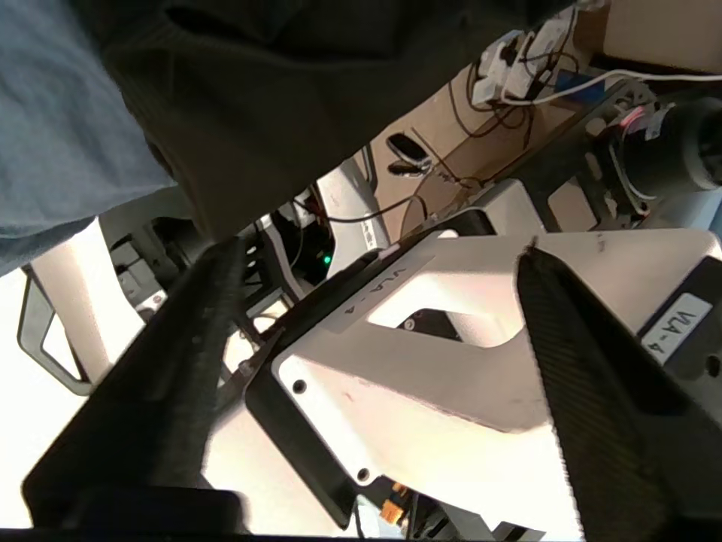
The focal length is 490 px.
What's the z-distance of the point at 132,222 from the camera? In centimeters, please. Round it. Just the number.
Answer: 65
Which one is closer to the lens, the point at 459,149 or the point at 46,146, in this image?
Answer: point at 46,146
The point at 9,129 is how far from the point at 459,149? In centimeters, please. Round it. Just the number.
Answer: 128
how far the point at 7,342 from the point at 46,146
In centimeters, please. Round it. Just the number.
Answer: 50
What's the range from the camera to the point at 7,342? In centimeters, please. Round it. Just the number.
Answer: 59
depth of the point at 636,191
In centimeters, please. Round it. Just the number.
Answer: 52
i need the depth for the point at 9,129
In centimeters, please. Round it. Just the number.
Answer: 20
